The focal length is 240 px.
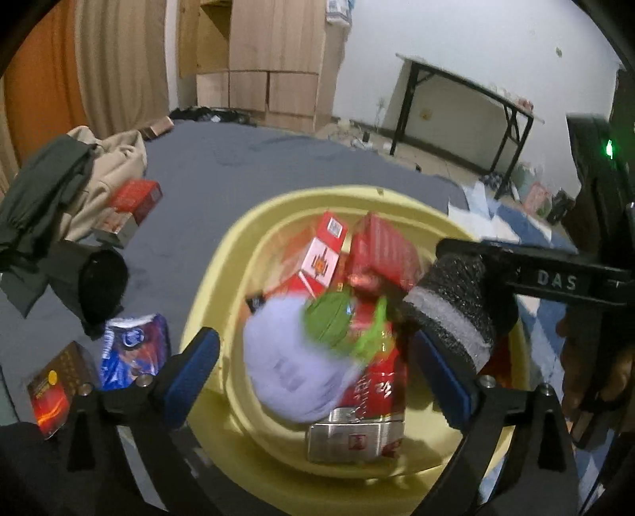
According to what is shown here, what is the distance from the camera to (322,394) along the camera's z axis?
0.111 m

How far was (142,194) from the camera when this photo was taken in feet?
0.728

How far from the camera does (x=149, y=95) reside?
116.6 cm

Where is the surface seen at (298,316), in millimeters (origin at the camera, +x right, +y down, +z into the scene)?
(-8, 29, 123)

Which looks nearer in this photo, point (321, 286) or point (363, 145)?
point (321, 286)

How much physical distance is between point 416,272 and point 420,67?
5.684 feet

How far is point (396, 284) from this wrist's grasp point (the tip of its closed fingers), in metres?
0.059

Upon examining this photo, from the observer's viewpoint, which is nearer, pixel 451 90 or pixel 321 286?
pixel 321 286

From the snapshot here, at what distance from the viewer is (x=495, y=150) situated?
5.021 feet

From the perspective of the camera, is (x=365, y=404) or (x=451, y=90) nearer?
(x=365, y=404)

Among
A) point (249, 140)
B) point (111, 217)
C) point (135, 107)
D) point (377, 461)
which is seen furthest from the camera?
point (135, 107)

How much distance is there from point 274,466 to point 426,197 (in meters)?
0.346

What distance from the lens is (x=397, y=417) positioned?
11.4 cm

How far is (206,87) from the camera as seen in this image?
1.509 metres

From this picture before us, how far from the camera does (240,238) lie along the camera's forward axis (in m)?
0.184

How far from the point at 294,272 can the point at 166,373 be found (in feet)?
0.325

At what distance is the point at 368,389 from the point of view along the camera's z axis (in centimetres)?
12.2

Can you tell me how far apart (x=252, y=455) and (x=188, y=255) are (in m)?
0.173

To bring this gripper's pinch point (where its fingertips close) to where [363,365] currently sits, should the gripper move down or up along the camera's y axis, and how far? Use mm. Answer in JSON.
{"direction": "down", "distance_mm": 23}

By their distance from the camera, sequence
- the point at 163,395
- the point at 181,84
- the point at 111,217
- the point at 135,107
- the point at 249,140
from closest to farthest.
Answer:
the point at 163,395
the point at 111,217
the point at 249,140
the point at 135,107
the point at 181,84

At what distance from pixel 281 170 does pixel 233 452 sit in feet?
1.000

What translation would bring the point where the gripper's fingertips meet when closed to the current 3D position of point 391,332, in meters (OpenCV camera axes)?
(0.047, 0.009, 0.008)

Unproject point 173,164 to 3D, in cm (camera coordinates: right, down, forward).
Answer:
(-20.6, -13.8, 29.5)

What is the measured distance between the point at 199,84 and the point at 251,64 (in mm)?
523

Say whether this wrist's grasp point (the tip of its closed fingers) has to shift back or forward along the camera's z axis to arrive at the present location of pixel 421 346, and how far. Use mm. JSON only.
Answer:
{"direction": "back", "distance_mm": 38}

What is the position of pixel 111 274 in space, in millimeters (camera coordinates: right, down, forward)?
(-172, 12, 155)

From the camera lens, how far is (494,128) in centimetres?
140.3
